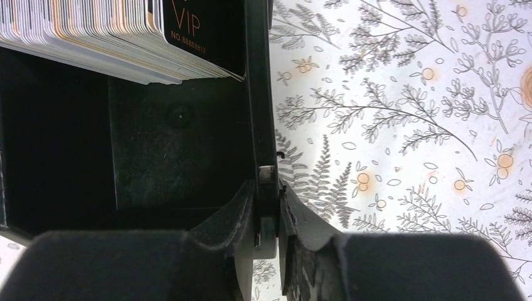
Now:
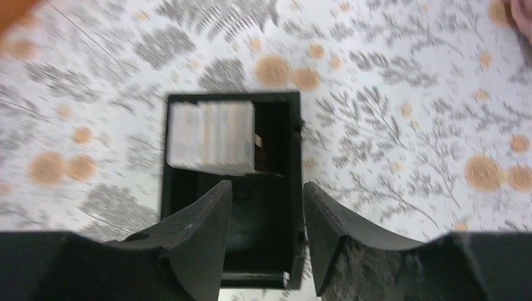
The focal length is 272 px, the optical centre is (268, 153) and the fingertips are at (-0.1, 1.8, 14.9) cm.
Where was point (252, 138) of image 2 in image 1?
out of view
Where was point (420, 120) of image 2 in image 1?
[469, 3]
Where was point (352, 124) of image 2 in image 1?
[372, 5]
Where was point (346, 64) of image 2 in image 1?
out of view
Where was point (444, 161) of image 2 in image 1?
[495, 67]
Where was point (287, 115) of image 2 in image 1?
out of view
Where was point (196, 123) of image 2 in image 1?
out of view
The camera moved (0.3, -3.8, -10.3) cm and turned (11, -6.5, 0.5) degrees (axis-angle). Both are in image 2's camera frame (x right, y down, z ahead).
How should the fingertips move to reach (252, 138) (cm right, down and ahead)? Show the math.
In image 1: out of view, so can't triangulate
Depth: about 22.5 cm
Right of the camera = (x - centre x) * depth / focal length = (252 - 268) * 22.5 / 272 = -1.3 cm
Down from the camera = (y - centre y) * depth / focal length = (138 - 153) * 22.5 / 272 = -1.2 cm
From the fingertips = (right, down, depth) - fingertips = (-1.3, -1.2, 22.5) - (-0.1, 1.8, 14.9) = (-1.2, -3.0, 7.6) cm
Would closing now pinch that exact spot? no
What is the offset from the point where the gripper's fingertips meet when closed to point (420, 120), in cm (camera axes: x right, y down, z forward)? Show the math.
In image 1: (469, 3)
Lens distortion: small
Without the rotation = (469, 3) rotated by (-11, 6.5, -0.5) degrees = (499, 53)
Shift in x = 499 - 420 = 79 px
Pixels from centre = 499 - 268 = 231 px
Depth = (focal length * move right - pixels from centre * move ahead) / shift = (272 * 0.3 - 231 * (-10.3)) / 79 = (81.6 - (-2379.3)) / 79 = 2460.9 / 79 = 31.2 cm
Right of the camera: about 17.6 cm
Down from the camera: about -3.9 cm
From the fingertips = (right, down, depth) - fingertips = (17.6, -3.9, 31.2) - (-0.1, 1.8, 14.9) = (17.7, -5.7, 16.3) cm
Would closing now pinch that exact spot? no
